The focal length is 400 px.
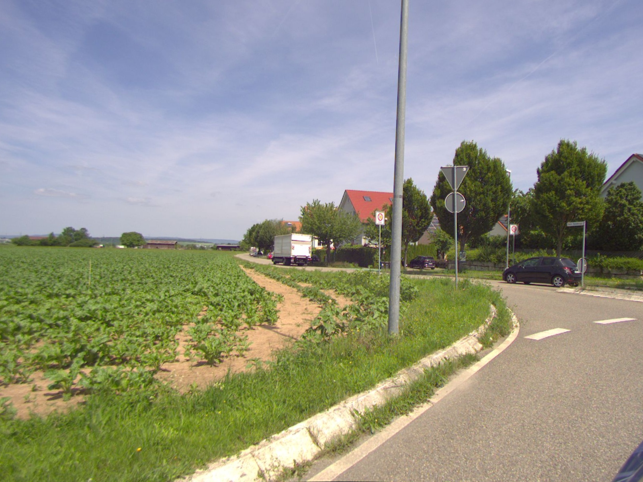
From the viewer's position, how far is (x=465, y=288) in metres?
11.4

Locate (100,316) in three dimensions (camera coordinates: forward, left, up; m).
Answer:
(8.89, 4.76, -1.58)

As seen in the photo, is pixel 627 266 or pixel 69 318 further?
pixel 627 266

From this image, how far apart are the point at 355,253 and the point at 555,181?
104ft

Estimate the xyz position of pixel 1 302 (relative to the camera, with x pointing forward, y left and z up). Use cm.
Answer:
(1076, 824, -153)

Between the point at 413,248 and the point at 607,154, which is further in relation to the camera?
the point at 413,248

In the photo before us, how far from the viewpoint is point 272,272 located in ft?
114

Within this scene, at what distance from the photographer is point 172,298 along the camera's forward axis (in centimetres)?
1192

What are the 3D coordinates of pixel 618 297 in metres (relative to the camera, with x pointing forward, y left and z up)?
(13.43, -10.38, -1.91)

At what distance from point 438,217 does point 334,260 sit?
30685 mm

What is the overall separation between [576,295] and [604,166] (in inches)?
511

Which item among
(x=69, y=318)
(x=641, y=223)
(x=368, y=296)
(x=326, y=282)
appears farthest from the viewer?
(x=641, y=223)

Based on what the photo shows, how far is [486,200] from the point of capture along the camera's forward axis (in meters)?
27.7

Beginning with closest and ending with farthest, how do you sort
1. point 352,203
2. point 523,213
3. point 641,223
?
point 641,223 → point 523,213 → point 352,203

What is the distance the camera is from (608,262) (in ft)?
85.6

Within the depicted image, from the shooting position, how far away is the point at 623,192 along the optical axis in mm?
26052

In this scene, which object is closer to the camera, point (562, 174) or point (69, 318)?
point (69, 318)

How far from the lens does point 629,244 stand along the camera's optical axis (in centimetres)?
2641

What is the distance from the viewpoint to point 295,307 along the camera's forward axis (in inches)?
516

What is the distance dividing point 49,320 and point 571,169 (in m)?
25.7

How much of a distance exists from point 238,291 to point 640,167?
36.6 metres

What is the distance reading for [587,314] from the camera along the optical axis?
9120 mm

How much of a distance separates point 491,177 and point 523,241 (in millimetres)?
9012
